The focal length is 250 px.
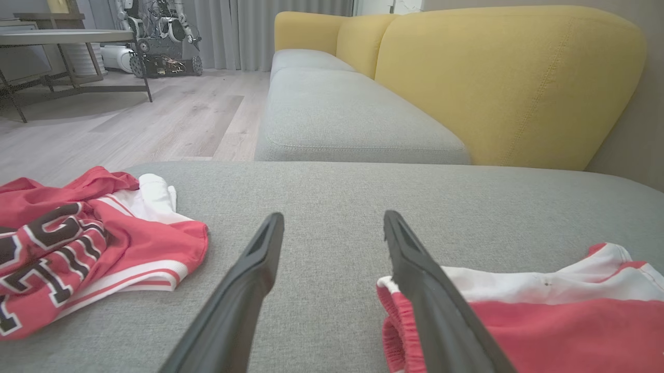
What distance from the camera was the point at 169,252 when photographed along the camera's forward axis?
0.210m

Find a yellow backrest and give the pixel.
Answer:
(493, 78)

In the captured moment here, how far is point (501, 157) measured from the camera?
649 millimetres

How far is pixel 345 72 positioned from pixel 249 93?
1.302 metres

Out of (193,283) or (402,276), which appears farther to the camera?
(193,283)

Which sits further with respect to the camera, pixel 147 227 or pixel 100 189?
pixel 100 189

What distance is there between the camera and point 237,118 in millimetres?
1707

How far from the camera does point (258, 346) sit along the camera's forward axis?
173mm

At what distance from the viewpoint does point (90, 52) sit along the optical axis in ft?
7.261

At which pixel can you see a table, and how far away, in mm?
(62,36), 1293 mm

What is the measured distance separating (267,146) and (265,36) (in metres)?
3.349

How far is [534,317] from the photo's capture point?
0.173 m

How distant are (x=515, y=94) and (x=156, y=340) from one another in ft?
2.571

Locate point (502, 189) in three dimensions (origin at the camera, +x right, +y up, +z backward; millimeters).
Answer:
(259, 13, -380)

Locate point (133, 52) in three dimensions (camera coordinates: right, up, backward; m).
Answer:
(-2.016, 1.478, -2.456)

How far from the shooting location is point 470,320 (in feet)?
0.199

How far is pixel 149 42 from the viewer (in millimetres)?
2536

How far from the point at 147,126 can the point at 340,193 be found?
5.377ft

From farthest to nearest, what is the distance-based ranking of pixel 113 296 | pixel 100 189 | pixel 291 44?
pixel 291 44
pixel 100 189
pixel 113 296
